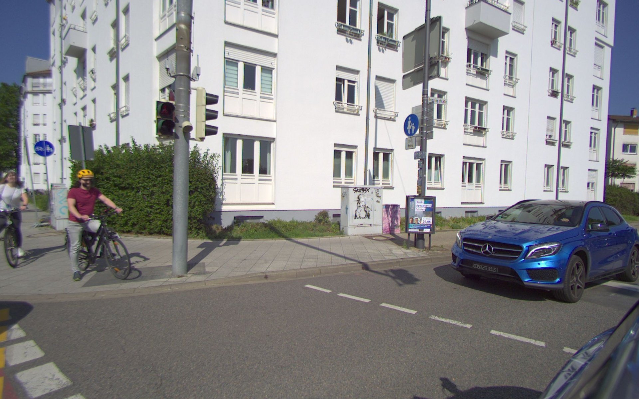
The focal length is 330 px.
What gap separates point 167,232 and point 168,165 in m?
1.79

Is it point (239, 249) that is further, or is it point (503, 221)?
point (239, 249)

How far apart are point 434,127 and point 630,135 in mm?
54576

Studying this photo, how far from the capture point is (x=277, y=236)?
929 cm

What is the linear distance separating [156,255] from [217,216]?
3.44m

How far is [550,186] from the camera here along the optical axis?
20.3m

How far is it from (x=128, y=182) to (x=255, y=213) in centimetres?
384

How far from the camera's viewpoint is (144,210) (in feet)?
30.0

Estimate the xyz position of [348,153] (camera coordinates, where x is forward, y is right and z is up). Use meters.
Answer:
(13.30, 1.36, 1.62)

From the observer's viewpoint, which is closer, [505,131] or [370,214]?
[370,214]

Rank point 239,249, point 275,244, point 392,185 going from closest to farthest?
point 239,249
point 275,244
point 392,185

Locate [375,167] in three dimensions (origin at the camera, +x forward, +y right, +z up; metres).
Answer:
(13.98, 2.53, 1.15)

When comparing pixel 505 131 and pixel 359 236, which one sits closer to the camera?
pixel 359 236

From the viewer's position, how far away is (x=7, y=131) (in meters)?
60.3

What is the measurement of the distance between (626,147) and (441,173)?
53078mm

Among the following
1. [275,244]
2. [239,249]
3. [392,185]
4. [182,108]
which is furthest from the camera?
[392,185]

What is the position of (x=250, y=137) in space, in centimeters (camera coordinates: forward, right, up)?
(1110, -217, 188)

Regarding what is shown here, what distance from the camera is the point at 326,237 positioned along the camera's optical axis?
9.62 metres

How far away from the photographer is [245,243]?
8.58 meters

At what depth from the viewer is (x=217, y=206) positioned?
10.5 m

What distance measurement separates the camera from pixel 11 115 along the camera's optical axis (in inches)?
2431

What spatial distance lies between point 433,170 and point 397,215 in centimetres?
538

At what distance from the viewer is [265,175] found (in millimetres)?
11470
